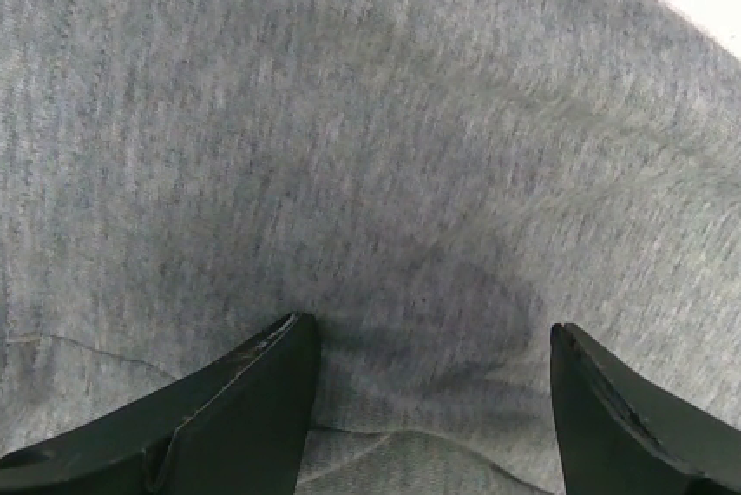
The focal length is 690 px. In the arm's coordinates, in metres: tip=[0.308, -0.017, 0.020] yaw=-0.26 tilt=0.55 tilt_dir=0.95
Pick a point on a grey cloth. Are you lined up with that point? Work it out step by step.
Grey cloth: pixel (235, 80)
Where the gripper would land: (424, 323)
Gap right in the picture ≈ -0.036 m
Gap up in the picture ≈ 0.055 m
Picture right, in the arm's axes = (cos(yaw), sin(yaw)) = (cos(-0.26), sin(-0.26)) = (0.966, -0.257)
Picture up, in the arm's axes = (-sin(yaw), cos(yaw)) = (0.257, 0.966)
Move = gap right × picture right + gap up × picture up = -0.036 × (0.966, -0.257) + 0.055 × (0.257, 0.966) = (-0.021, 0.062) m
Target = tip + move = (0.308, -0.017) + (-0.021, 0.062) = (0.287, 0.045) m
Distance to move = √((-0.021)² + 0.062²) = 0.065 m
Lined up (within 0.02 m)? 0.065 ≥ 0.02, so no
